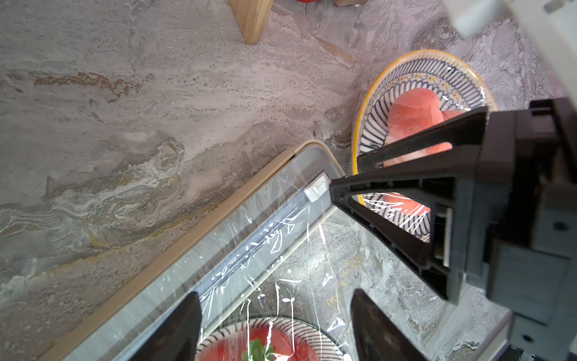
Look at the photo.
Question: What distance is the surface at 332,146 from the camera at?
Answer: about 23.6 centimeters

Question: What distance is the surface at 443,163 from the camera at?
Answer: about 9.5 centimeters

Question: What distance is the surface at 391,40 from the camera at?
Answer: about 26.0 centimeters

